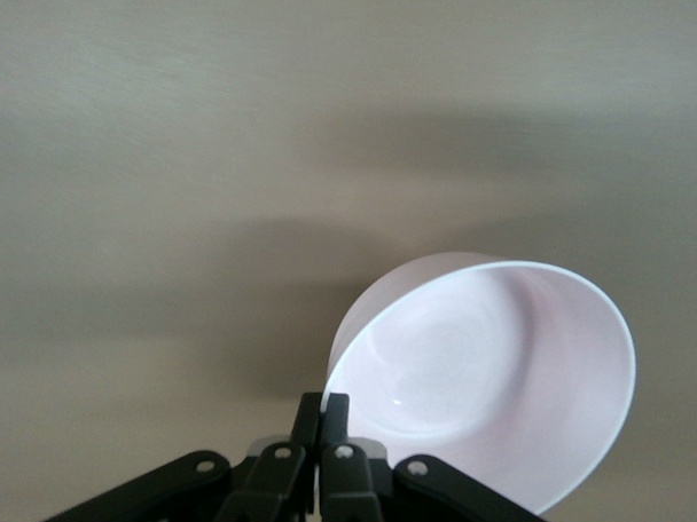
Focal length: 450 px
How far is point (562, 273) beyond point (252, 460) as seen from the camera? Reply in plain English.
Approximately 50 mm.
Need depth of point (255, 461) from the camera. Reply in plain English.
Estimated at 121 mm.
What is the depth value of point (553, 235)? Reply in plain English.
258 mm.
is point (165, 61) further away than 600 mm from cam
No.
Please tell me the depth of point (396, 37) as seen from the camera. Reply in plain English.
The camera is 224 mm from point (396, 37).
What depth does the camera see point (507, 300) at? Reply in plain English.
Estimated at 212 mm.
